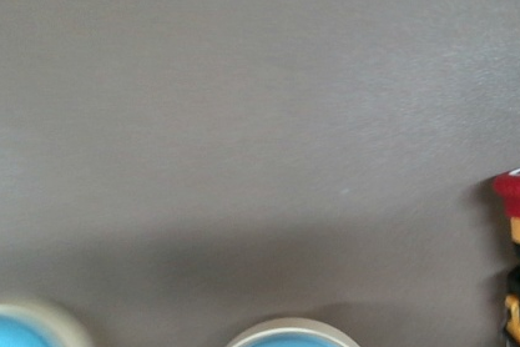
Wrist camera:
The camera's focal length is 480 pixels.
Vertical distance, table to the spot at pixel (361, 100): 0.0 cm
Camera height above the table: 18.5 cm
